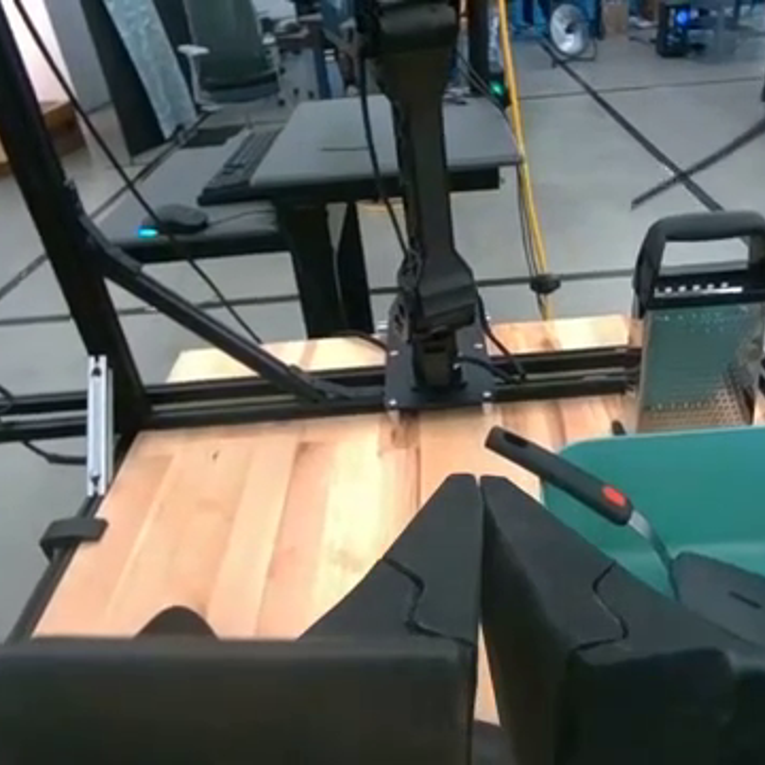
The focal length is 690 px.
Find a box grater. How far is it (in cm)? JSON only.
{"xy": [698, 328], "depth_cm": 61.4}
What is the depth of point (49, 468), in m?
2.209
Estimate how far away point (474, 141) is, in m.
1.225
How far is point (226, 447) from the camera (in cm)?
78.0
